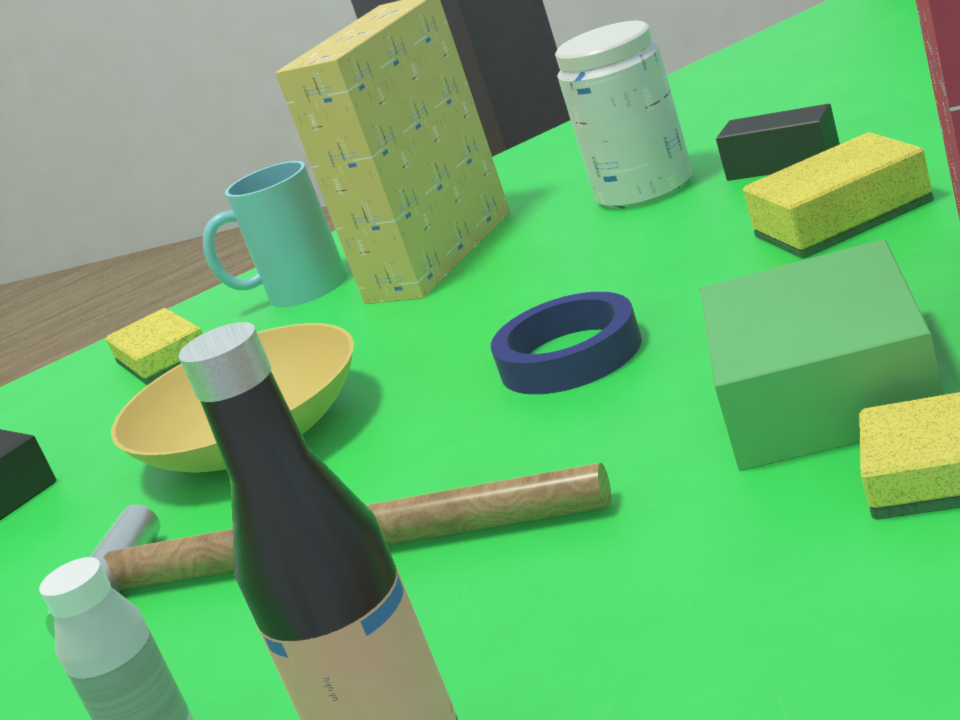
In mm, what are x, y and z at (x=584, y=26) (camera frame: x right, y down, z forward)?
(269, -859, 3785)

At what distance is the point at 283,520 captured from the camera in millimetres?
552

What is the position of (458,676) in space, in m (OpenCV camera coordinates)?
(-0.010, 0.153, 0.711)

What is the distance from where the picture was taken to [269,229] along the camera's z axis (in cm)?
124.0

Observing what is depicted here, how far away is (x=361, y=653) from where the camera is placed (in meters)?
0.569

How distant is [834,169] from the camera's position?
1.037m

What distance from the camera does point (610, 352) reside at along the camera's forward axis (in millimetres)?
951

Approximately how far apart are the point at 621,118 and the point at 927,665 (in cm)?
65.5

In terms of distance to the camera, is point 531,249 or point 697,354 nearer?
point 697,354

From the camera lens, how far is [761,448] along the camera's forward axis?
0.789 metres

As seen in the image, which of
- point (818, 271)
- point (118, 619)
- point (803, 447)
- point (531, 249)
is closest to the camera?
point (118, 619)

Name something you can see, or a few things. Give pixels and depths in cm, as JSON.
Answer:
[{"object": "bottle", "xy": [108, 648], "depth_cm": 68.8}, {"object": "sponge", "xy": [152, 344], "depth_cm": 121.5}]

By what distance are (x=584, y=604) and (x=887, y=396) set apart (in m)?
0.195

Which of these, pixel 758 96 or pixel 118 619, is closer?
pixel 118 619

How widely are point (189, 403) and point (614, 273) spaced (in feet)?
1.088

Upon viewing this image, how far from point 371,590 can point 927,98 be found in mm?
840

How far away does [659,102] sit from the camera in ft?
3.893

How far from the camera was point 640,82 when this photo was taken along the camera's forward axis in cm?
117.2
